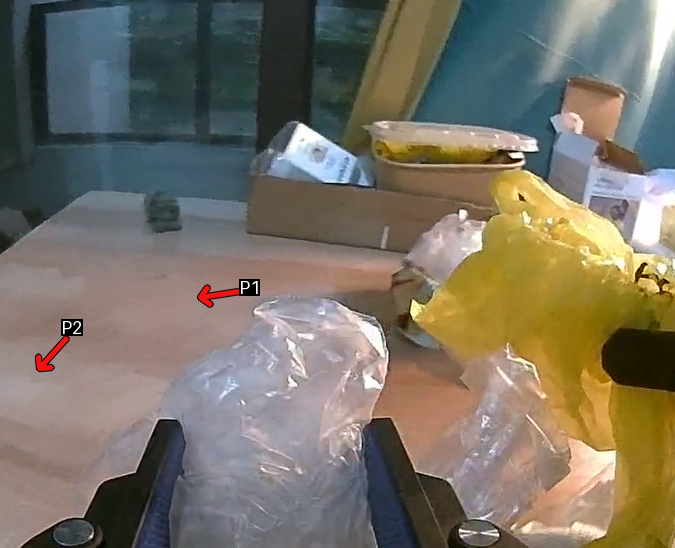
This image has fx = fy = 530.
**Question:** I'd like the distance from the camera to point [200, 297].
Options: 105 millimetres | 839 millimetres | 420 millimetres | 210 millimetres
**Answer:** 420 millimetres

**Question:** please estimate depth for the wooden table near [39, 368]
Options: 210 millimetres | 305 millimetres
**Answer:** 305 millimetres

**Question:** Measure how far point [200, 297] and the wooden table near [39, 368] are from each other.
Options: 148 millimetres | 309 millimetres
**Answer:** 148 millimetres

